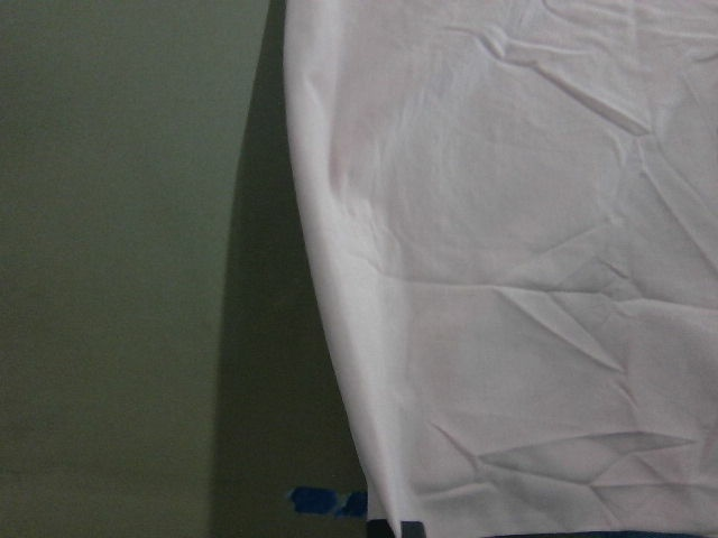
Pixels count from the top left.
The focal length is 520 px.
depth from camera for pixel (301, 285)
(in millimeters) Its depth is about 217 mm.
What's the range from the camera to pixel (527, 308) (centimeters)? Estimated at 24.4 cm.
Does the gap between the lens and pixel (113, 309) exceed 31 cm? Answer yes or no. no
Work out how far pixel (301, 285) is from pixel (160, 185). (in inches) Roughly 2.7 in.
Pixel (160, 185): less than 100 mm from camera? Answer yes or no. no
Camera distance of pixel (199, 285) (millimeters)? 207 mm or so.
